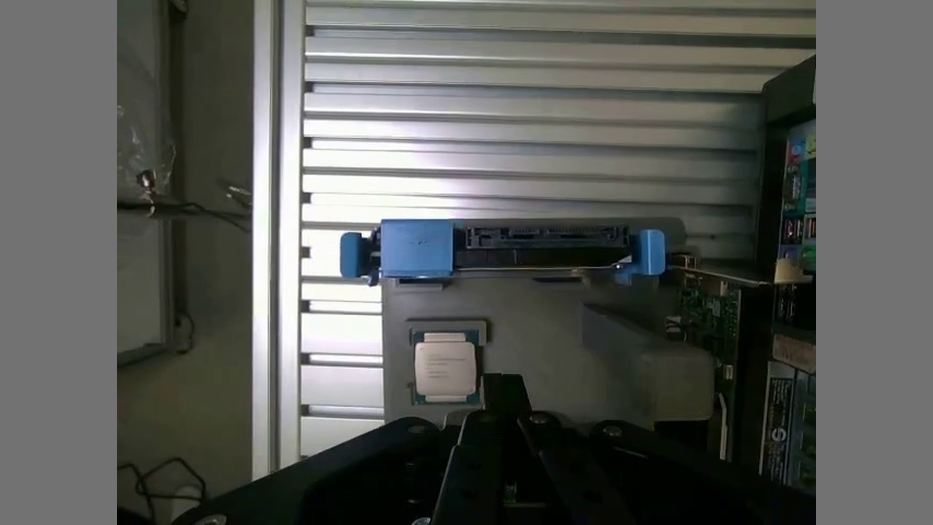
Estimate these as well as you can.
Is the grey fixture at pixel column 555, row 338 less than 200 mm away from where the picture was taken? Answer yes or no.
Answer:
No.
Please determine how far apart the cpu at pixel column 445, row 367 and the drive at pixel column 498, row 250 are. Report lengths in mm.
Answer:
160 mm.
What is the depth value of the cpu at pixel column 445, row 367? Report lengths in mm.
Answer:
297 mm.
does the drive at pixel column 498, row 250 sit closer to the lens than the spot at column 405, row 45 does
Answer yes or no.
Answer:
Yes.
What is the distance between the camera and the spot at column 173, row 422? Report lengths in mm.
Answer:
1178 mm.
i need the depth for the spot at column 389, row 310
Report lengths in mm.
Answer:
310 mm.
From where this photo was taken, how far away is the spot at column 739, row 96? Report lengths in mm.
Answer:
306 mm.
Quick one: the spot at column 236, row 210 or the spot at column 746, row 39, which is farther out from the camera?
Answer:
The spot at column 236, row 210.
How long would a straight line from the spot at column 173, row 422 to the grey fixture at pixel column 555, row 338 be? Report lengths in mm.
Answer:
1290 mm.
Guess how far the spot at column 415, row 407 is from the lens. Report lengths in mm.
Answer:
308 mm.
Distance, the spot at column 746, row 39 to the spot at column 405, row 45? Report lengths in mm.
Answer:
244 mm.
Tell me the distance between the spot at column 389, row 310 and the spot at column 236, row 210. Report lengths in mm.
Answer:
988 mm.
